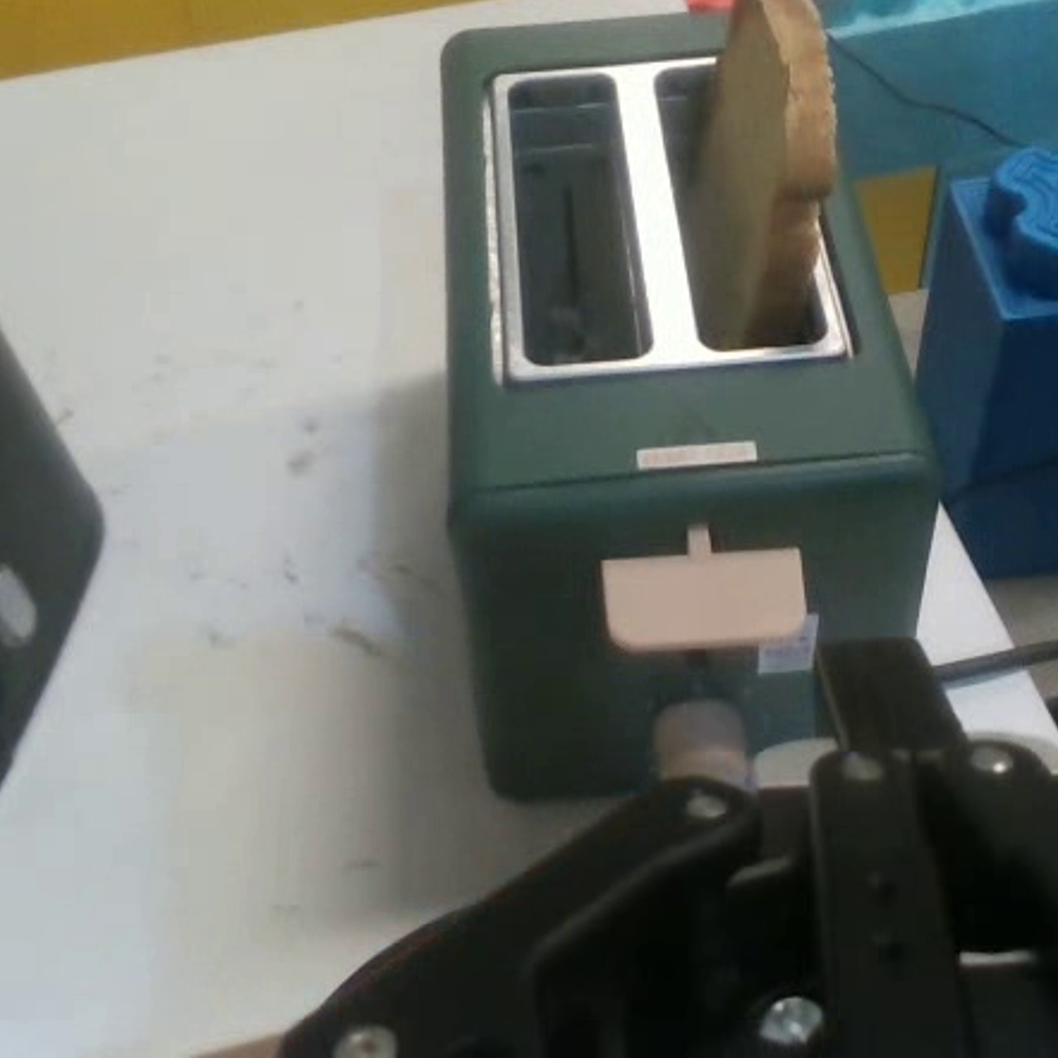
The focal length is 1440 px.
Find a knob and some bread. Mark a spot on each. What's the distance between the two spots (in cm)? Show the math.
Knob: pixel (704, 745), depth ≈ 42.1 cm
Bread: pixel (767, 161), depth ≈ 39.8 cm
Gap across the image ≈ 16.6 cm
Depth gap = 42.1 − 39.8 = 2.3 cm
Distance = √(gap across the image² + depth gap²) = √(16.6² + 2.3²) = 16.8 cm
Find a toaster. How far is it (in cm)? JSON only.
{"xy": [671, 494], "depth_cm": 35.5}
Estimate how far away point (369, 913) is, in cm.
44.9
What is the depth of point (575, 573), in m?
0.37
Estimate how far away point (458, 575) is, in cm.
37.3
